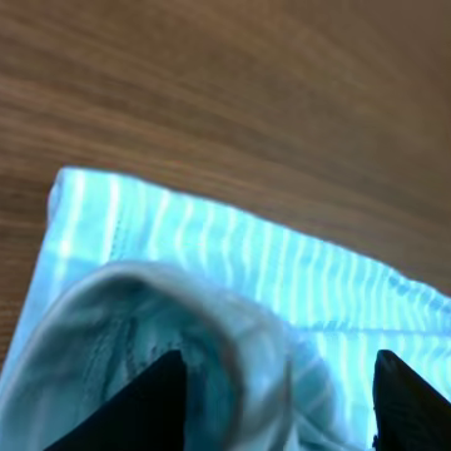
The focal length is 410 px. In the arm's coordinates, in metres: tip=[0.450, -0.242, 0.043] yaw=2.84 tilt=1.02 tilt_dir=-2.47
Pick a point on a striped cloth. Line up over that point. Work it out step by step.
Striped cloth: at (360, 311)
Going straight down, the gripper lands at: (217, 368)
Error right in the image: about 0.099 m
Error up in the image: about 0.026 m
Image right, in the arm's axes = (cos(yaw), sin(yaw)) = (cos(2.84), sin(2.84)) = (-0.955, 0.297)
Image up, in the arm's axes = (-sin(yaw), cos(yaw)) = (-0.297, -0.955)
Move = error right * image right + error up * image up = 0.099 * (-0.955, 0.297) + 0.026 * (-0.297, -0.955) = (-0.102, 0.005) m
Target = tip + move = (0.450, -0.242) + (-0.102, 0.005) = (0.348, -0.237) m
Distance to move = sqrt((-0.102)^2 + 0.005^2) = 0.102 m
Lined up to begin with (within 0.02 m)? 0.102 >= 0.02, so no
